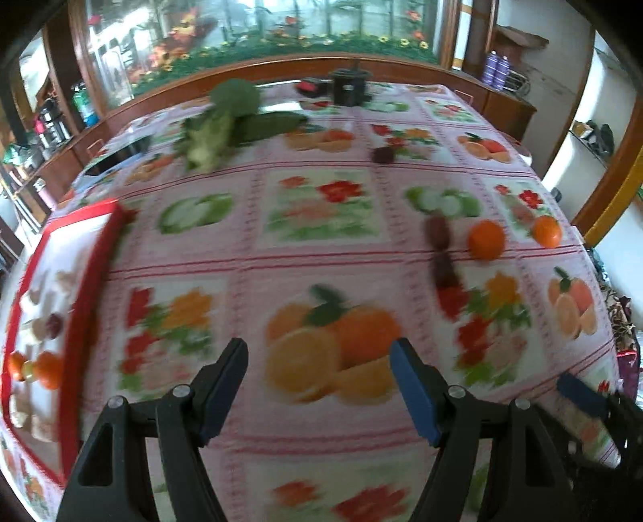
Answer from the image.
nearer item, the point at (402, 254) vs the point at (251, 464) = The point at (251, 464)
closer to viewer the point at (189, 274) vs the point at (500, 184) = The point at (189, 274)
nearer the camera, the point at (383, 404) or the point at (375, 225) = The point at (383, 404)
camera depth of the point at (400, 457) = 0.108m
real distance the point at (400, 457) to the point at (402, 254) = 0.141m
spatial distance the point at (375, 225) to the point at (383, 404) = 0.134m
